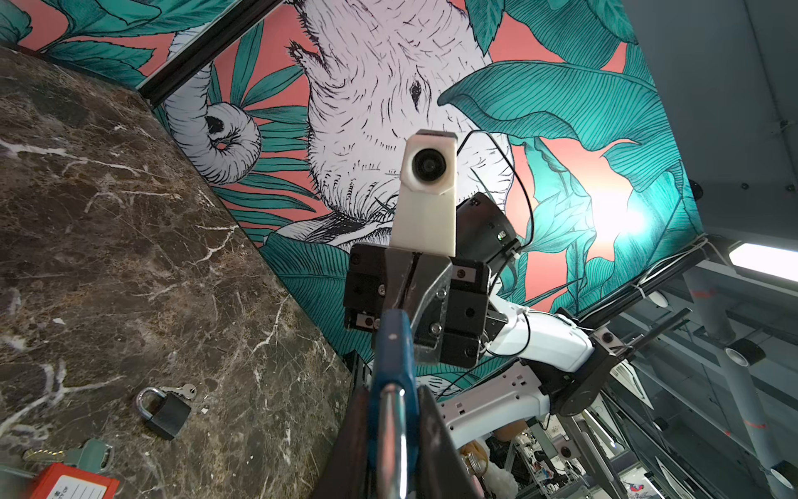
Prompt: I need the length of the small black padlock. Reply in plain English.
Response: It comes to about 5.0 cm.

